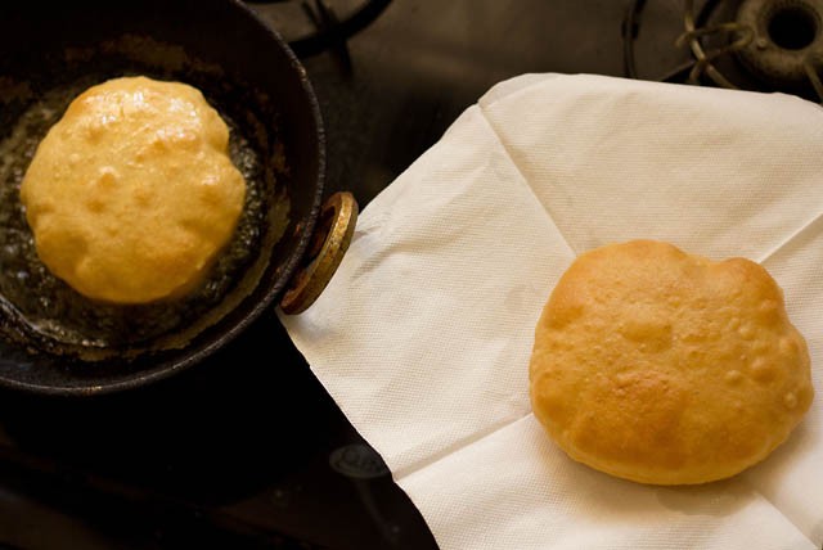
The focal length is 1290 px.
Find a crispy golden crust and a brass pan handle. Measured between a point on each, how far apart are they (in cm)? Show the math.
Crispy golden crust: at (666, 364), depth ≈ 55.0 cm
Brass pan handle: at (323, 252), depth ≈ 56.2 cm
Offset across the image ≈ 15.5 cm
Depth offset = 56.2 − 55.0 = 1.2 cm
Total distance = √(offset across the image² + depth offset²) = √(15.5² + 1.2²) = 15.5 cm
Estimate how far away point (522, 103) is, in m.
0.61
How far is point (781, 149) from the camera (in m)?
0.59
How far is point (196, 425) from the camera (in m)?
0.62
